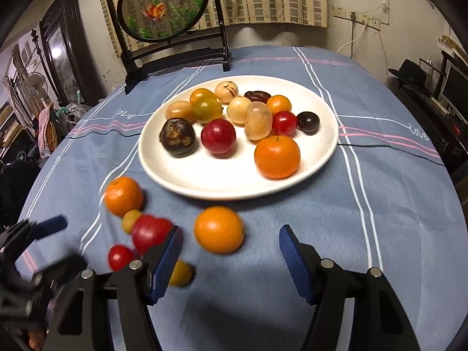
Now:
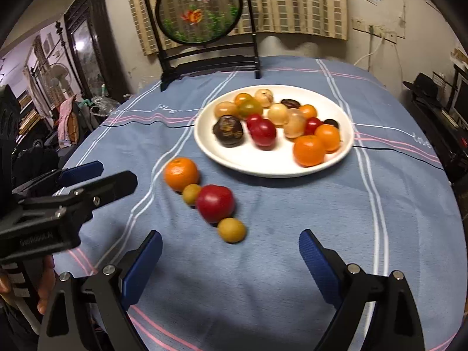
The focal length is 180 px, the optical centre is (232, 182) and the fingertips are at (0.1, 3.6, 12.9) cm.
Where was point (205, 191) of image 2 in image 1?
[138, 224]
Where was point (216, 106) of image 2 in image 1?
[168, 107]
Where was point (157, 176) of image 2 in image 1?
[103, 199]
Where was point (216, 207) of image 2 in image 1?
[151, 244]
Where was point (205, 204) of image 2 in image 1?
[140, 240]
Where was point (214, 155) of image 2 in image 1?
[154, 173]
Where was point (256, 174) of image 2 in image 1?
[203, 197]
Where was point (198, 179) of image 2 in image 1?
[141, 201]
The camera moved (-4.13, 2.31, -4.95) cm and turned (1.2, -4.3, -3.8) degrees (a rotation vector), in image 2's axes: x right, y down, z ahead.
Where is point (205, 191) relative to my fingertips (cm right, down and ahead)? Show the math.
Match in image 1: (138, 224)
Lens distortion: too large to triangulate
Depth by eye ≈ 18.7 cm
Right of the camera = (x − centre x) × depth / focal length = (205 − 232) × 18.7 / 180 = -2.8 cm
Down from the camera = (y − centre y) × depth / focal length = (191 − 182) × 18.7 / 180 = 0.9 cm
From the fingertips = (right, down, depth) − fingertips = (-2.8, 0.9, 18.7) − (0.1, 3.6, 12.9) = (-2.9, -2.7, 5.8) cm
Between the fingers? no
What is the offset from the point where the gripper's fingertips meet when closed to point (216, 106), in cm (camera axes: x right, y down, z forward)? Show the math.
Match in image 1: (168, 107)
Lens distortion: too large to triangulate
Depth by eye ≈ 30.1 cm
Right of the camera ≈ -2.7 cm
Down from the camera ≈ -13.6 cm
From the fingertips = (right, down, depth) − fingertips = (-2.7, -13.6, 30.1) − (0.1, 3.6, 12.9) = (-2.8, -17.2, 17.2) cm
Between the fingers? no
